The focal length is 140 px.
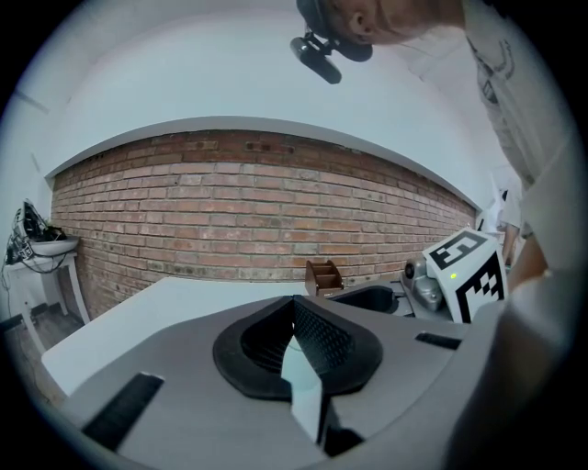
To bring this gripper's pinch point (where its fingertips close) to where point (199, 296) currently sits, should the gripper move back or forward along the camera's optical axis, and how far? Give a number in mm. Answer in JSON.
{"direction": "forward", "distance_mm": 302}

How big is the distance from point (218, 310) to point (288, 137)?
76.6cm

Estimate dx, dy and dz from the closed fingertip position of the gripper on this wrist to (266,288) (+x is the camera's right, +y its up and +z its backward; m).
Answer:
(-0.112, -0.187, -0.434)

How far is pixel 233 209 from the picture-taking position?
566mm

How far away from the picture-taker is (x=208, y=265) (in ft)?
1.80

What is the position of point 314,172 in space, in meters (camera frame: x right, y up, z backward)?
(0.108, 0.283, -0.628)

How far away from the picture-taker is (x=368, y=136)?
0.52 meters

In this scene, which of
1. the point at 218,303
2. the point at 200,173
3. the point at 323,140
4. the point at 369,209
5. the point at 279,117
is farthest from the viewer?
the point at 369,209

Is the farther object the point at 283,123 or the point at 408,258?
the point at 408,258

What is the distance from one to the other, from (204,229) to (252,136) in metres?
0.48

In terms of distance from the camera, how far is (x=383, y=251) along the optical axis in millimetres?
720

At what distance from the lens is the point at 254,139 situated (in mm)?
567

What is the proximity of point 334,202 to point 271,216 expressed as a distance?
31.3 centimetres

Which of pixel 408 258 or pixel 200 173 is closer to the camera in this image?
pixel 200 173

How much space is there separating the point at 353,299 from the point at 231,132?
0.77 m

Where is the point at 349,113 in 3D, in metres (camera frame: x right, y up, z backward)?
(0.264, 0.543, -0.495)

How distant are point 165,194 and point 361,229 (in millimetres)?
985

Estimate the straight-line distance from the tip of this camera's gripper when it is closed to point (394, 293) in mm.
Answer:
112

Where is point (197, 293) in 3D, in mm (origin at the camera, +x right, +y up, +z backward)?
(-355, -234, -433)

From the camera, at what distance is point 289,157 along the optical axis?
1.976 ft

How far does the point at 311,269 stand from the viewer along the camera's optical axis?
0.49 metres

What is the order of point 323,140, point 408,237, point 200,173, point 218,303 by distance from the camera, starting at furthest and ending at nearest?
point 408,237 → point 323,140 → point 200,173 → point 218,303

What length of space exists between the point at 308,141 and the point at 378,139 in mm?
349

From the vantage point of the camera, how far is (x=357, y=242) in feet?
2.24

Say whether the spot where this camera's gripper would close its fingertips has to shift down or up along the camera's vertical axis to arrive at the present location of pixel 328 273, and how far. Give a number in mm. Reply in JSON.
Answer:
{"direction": "down", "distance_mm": 114}

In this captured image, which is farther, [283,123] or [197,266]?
[197,266]

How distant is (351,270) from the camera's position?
68.0 cm
